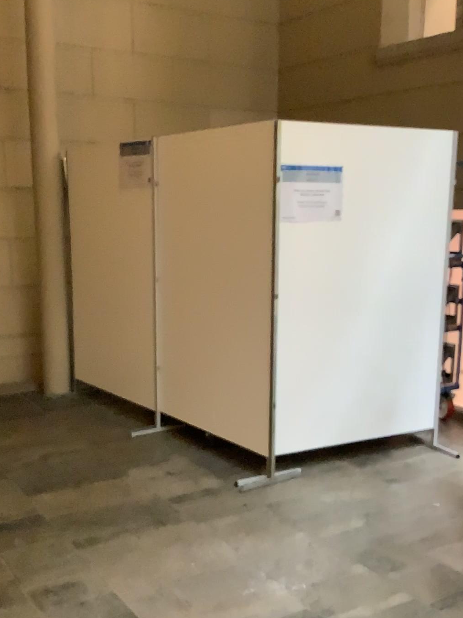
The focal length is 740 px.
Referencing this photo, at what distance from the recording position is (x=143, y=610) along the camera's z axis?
2.70 meters

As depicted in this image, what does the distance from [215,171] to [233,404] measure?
53.0 inches

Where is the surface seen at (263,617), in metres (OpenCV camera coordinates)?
(0.12, 1.15, 2.68)

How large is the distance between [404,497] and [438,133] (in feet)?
7.05

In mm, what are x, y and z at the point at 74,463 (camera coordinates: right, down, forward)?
(-929, 913, 4299)

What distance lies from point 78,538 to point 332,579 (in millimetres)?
1170

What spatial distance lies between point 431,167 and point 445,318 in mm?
1037

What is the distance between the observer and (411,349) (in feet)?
14.7

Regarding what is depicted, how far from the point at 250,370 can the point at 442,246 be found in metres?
1.44

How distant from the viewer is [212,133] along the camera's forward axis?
4241mm

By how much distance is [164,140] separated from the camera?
4.68 m

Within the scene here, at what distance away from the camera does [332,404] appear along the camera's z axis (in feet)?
14.0

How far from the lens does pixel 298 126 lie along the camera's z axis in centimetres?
400

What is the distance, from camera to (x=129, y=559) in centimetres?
311

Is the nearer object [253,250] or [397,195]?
[253,250]

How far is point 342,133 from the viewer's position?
408 cm

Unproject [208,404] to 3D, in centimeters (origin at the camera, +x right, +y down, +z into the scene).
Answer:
(-14, 59, 449)

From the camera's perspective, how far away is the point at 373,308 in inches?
170

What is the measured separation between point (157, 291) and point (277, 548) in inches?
84.1
